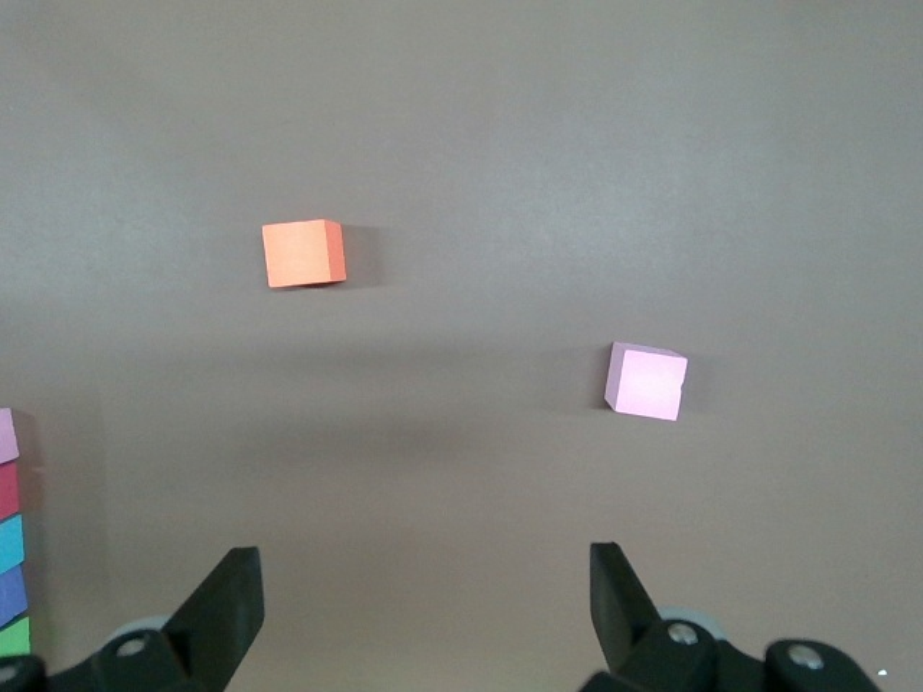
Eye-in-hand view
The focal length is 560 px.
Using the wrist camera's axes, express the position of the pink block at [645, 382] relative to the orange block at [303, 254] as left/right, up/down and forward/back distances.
right 325 mm, down 122 mm and back 3 mm

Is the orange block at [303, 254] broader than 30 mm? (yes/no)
yes

